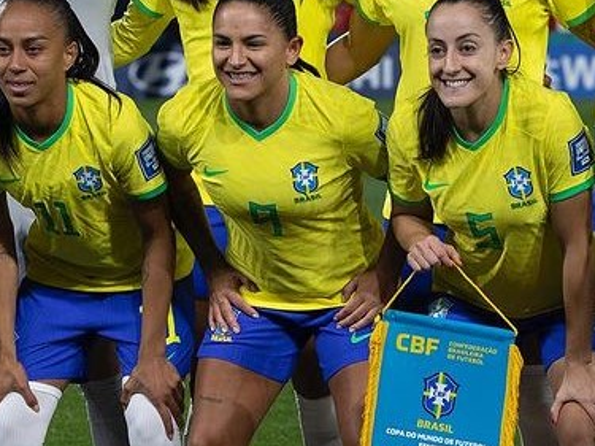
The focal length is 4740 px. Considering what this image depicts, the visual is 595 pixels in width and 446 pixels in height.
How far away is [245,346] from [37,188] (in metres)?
0.66

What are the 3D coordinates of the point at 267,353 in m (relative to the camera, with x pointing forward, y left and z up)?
(11.84, 0.08, -0.32)

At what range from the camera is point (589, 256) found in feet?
37.0

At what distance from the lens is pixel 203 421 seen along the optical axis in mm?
11685

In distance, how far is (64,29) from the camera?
11779 millimetres

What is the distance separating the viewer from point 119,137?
11783 mm

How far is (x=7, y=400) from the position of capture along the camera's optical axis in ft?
38.7

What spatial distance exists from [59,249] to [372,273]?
0.83m

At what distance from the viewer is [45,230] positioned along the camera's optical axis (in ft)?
39.7

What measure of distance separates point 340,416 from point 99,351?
0.95 m

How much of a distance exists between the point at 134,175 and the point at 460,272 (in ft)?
2.81

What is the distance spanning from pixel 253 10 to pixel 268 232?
0.72m

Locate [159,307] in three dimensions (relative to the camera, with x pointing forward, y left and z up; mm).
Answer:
(11836, 344, -210)

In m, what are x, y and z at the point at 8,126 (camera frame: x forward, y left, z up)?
(11.89, 0.72, 0.24)

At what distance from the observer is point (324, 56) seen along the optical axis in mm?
12838

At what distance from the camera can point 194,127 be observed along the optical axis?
39.1ft

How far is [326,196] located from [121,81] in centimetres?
3602

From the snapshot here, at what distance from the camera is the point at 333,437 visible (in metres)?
12.8
